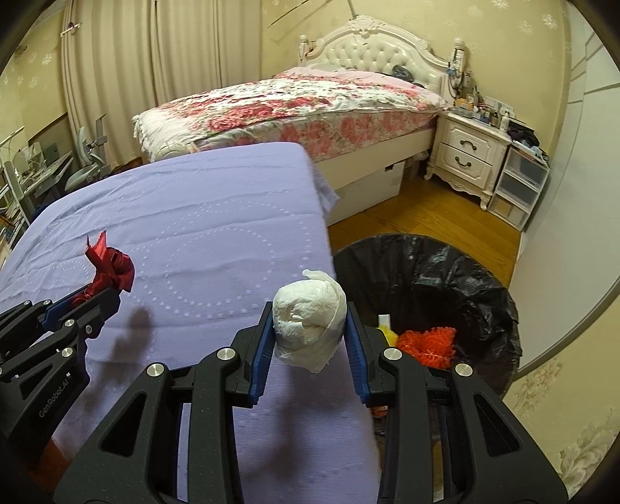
Does the white tissue wad have to move farther from or closer to the camera to get to the black-lined trash bin at (x=445, y=271)?
farther

Compared with the white tissue wad, which side is the black-lined trash bin at (x=445, y=271) on in the image, left or right?
right

if the fingers only open to 10 millimetres, is the white tissue wad narrow enough for them? Reply YES or NO.
NO

